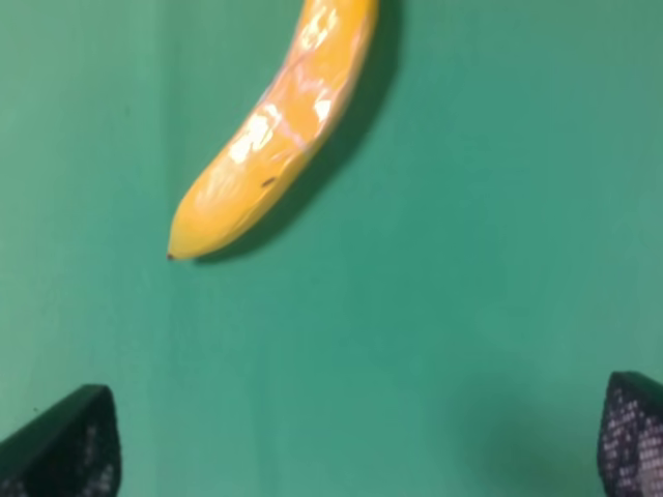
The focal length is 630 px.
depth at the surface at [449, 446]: 31.6 cm.
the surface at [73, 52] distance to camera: 31.0 cm.
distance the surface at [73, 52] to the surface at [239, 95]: 8.4 cm.
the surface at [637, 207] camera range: 30.8 cm.
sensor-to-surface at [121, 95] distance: 31.0 cm.
